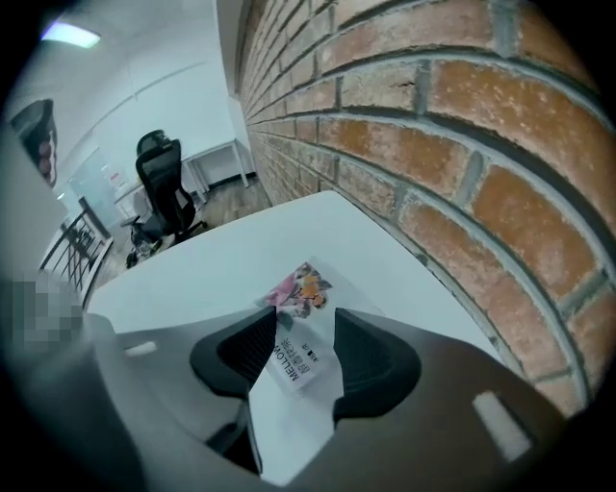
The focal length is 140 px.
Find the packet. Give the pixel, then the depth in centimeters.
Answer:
[301,287], 12.1 centimeters

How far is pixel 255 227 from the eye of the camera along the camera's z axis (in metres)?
0.191

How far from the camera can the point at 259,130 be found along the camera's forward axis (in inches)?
28.23

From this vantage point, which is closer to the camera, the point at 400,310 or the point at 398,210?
the point at 400,310

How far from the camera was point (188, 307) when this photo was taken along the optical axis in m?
0.118

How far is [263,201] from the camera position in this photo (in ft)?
5.733

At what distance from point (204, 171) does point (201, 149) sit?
16.30 inches

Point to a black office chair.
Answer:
(166, 196)

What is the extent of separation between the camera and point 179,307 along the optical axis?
11.8 centimetres

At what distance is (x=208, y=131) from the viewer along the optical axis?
1.579m

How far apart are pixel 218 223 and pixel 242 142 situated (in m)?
1.411

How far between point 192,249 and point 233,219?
1.567m

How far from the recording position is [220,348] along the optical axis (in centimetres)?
4.7

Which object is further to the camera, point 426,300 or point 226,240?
point 226,240

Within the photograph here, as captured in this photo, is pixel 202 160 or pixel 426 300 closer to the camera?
pixel 426 300

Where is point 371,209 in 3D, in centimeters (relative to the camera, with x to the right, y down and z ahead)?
(8.4, -4.5, 18.1)

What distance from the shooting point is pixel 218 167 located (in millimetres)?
2073

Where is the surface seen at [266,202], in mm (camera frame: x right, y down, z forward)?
(-520, -502, 1722)

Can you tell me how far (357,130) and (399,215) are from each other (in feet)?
0.374
